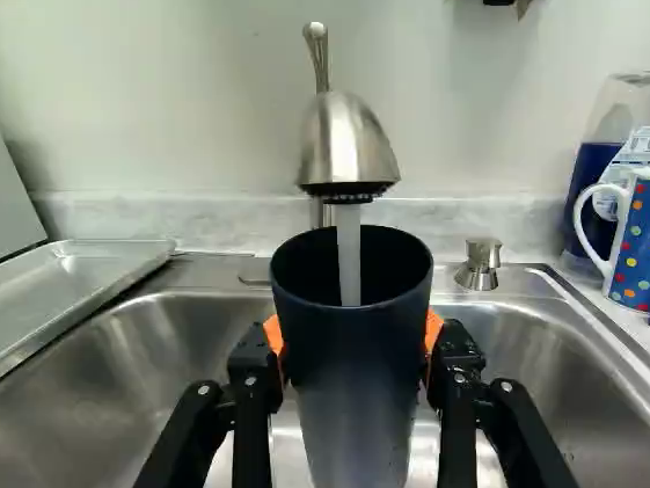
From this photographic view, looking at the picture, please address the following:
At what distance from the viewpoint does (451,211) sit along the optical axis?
15.78 inches

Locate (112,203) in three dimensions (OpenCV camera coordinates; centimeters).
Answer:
(-34.9, -6.6, 50.0)

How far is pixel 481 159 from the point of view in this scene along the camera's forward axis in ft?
1.267

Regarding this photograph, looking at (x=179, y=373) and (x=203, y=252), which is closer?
(x=179, y=373)

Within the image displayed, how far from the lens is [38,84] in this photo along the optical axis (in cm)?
46.5

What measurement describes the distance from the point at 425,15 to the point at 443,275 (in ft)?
1.074

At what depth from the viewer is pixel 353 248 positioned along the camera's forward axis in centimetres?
13.3

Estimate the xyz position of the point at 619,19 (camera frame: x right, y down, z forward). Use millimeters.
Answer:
(355, -274, 303)

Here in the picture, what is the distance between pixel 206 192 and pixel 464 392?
471mm

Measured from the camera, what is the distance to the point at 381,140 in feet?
0.415

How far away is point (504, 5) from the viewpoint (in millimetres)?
324

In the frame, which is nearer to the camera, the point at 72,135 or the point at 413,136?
the point at 413,136

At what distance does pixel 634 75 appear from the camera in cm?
30.5

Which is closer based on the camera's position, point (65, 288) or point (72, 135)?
point (65, 288)

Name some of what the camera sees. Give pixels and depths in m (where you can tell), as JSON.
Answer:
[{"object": "dark blue cup", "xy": [357, 406]}, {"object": "clear bottle", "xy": [638, 122]}, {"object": "metal tray", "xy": [64, 291], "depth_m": 0.407}, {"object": "faucet", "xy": [348, 145], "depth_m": 0.123}]

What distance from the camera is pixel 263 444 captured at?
9.7 cm

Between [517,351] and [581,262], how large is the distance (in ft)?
0.568

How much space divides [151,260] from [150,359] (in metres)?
0.139
